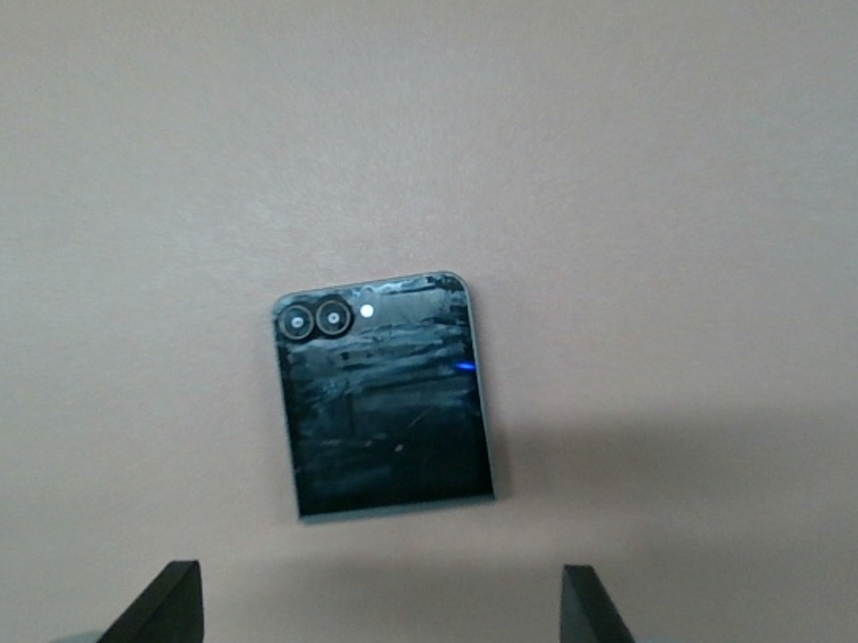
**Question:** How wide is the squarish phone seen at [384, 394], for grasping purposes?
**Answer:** Probably around 72 millimeters.

